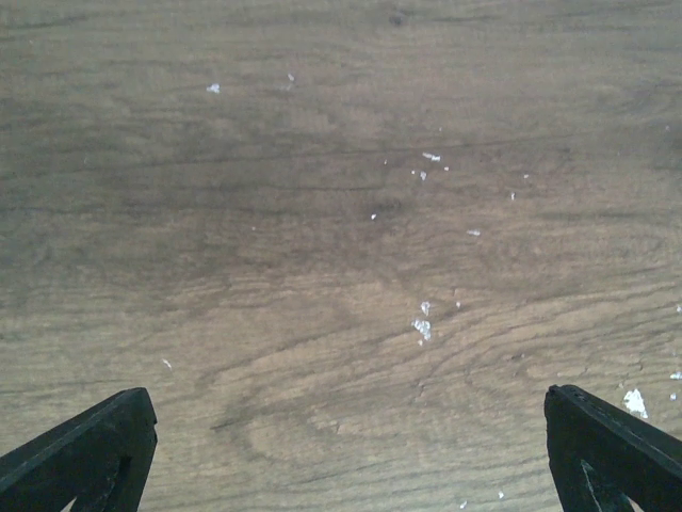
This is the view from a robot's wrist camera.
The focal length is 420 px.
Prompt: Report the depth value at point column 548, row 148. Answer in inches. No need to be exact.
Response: 14 in, roughly.

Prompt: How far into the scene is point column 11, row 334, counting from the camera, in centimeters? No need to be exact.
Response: 26 cm from the camera.

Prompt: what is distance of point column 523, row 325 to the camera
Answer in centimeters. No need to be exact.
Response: That's 30 cm.

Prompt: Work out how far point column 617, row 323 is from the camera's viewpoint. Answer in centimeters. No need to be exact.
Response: That's 31 cm.

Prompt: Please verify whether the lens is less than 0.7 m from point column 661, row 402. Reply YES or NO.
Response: YES

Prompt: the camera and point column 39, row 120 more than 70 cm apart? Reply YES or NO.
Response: NO

